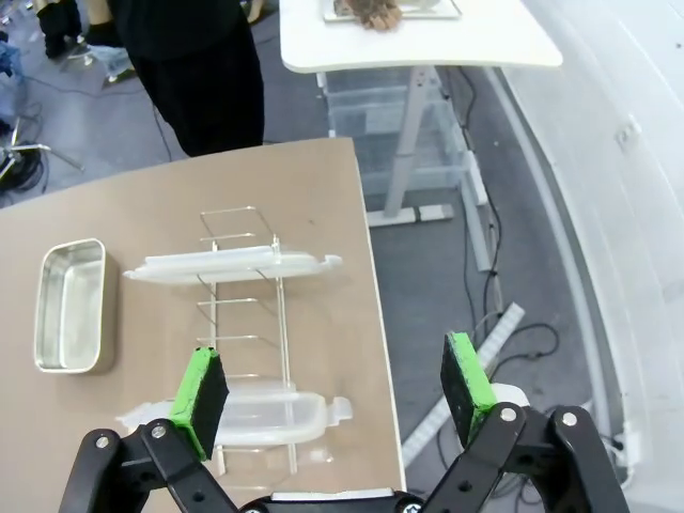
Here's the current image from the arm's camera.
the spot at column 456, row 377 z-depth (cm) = 11.5
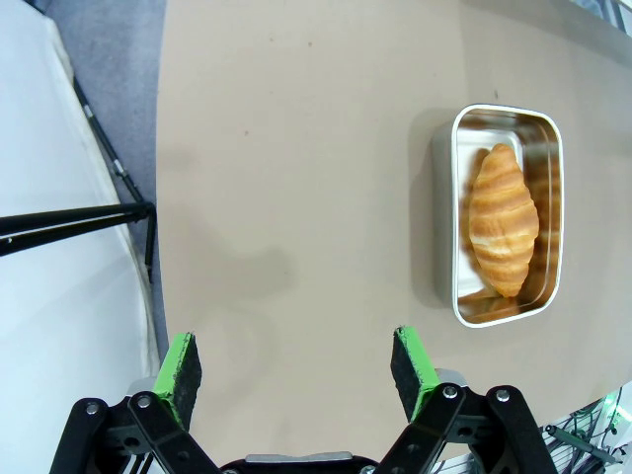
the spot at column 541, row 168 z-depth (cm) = 29.7
